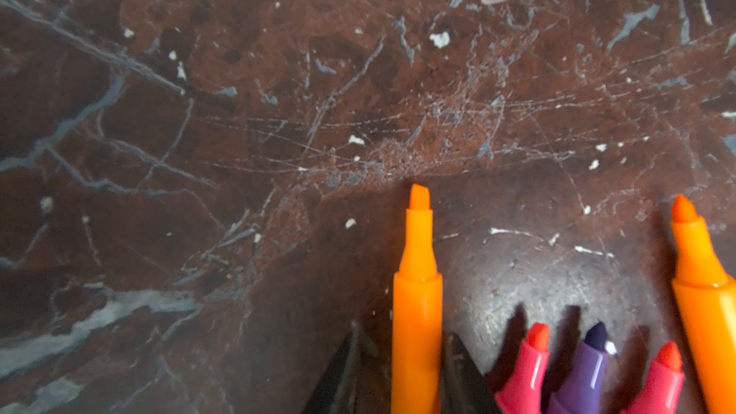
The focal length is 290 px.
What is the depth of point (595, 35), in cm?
9.9
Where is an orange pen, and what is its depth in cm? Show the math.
Position in the image: (417, 284)
Opposite edges: (393, 314), (442, 315)
Span in the image = √((442 - 393)² + (315 - 314)²) = 49 px
Real span ≈ 1.5 cm
Distance from the camera = focal length · real span / span in the image = 290 · 1.5 / 49 = 8.9 cm
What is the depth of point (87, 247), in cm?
9.5
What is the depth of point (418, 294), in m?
0.086
